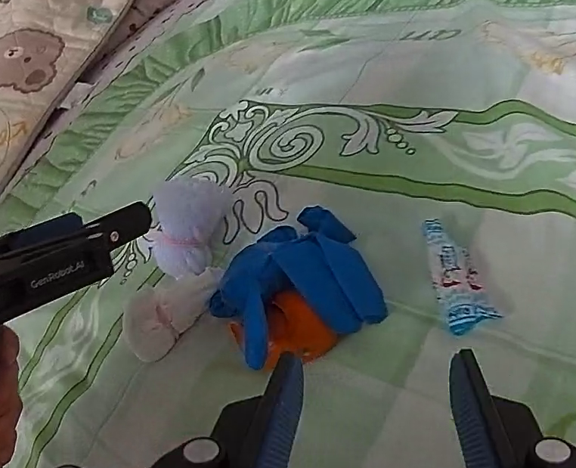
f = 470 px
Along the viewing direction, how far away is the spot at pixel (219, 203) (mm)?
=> 339 mm
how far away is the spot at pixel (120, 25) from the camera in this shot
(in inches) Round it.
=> 38 in
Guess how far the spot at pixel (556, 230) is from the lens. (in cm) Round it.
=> 23 cm
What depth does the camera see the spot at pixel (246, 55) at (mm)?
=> 611 mm
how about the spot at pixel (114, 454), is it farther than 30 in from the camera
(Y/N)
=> N
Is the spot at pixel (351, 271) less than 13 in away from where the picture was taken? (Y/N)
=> Y
